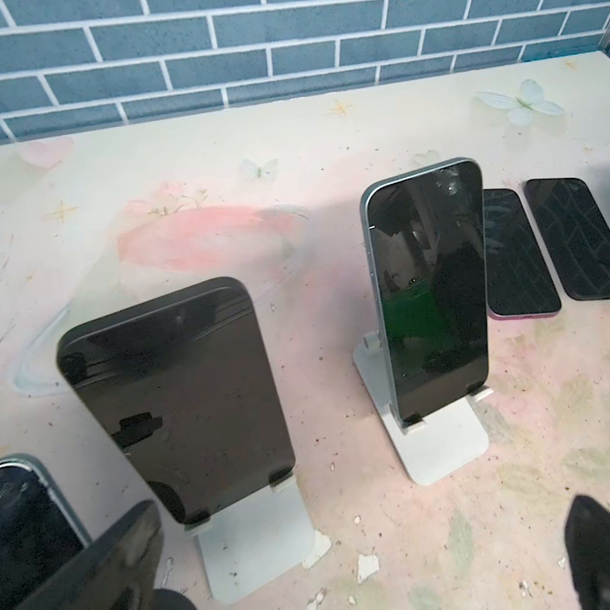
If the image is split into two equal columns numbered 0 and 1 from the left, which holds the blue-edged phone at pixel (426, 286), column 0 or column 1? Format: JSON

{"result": "column 1"}

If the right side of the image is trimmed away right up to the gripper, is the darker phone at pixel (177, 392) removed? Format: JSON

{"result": "no"}

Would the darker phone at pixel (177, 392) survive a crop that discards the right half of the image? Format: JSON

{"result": "yes"}

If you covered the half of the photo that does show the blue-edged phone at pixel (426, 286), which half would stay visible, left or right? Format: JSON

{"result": "left"}

